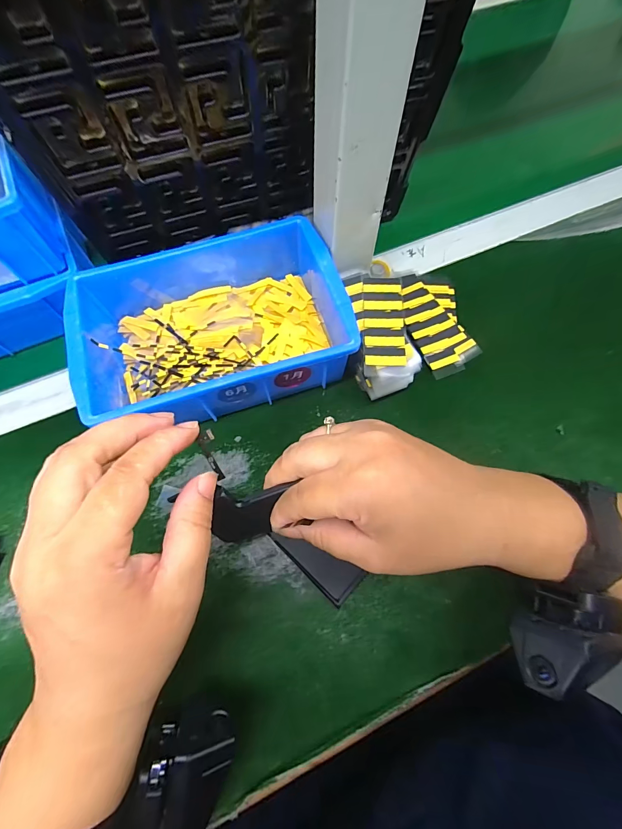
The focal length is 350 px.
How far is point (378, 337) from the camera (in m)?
0.266
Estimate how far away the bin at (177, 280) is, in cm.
28.9
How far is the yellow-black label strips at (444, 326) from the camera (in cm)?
32.4
